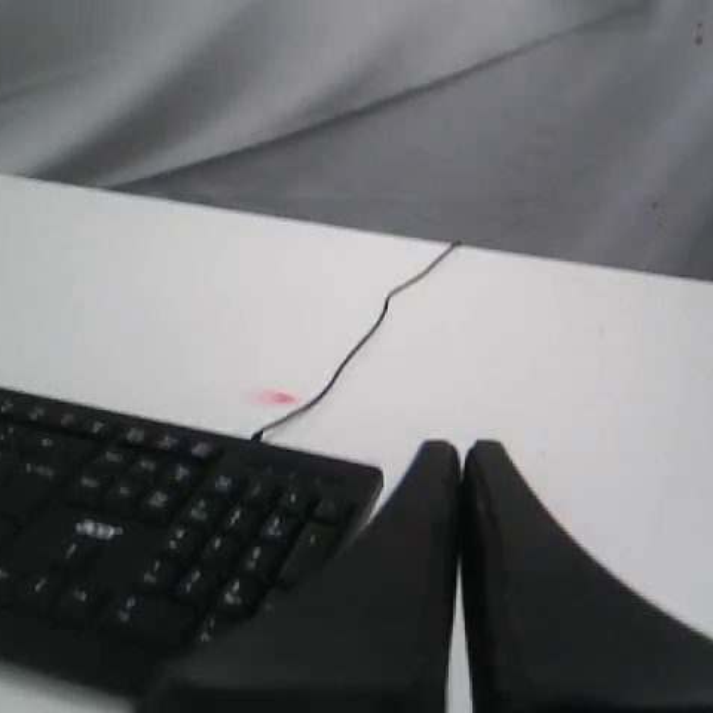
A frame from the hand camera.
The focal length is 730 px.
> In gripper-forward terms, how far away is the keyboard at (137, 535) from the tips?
The keyboard at (137, 535): 17.4 cm.
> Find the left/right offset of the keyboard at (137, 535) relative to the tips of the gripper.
13.8 cm to the left to line up with the keyboard at (137, 535).
